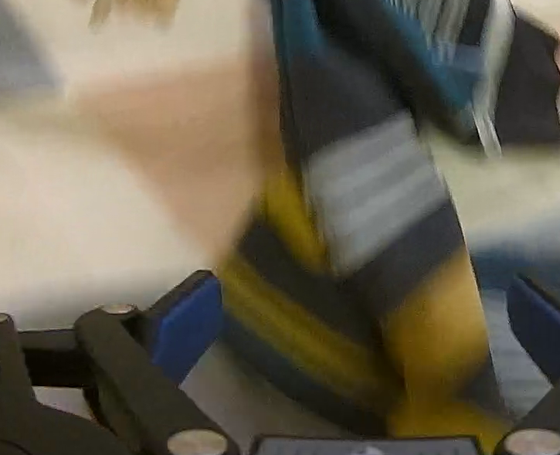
* **the spot at pixel (402, 350) distance from lens:** 0.228 metres
* **distance from camera to the spot at pixel (110, 286):** 0.256 metres
* **camera-to-spot at pixel (364, 11) distance:** 0.243 metres
* **closest to lens, the spot at pixel (537, 209) or the spot at pixel (300, 273):** The spot at pixel (300, 273)
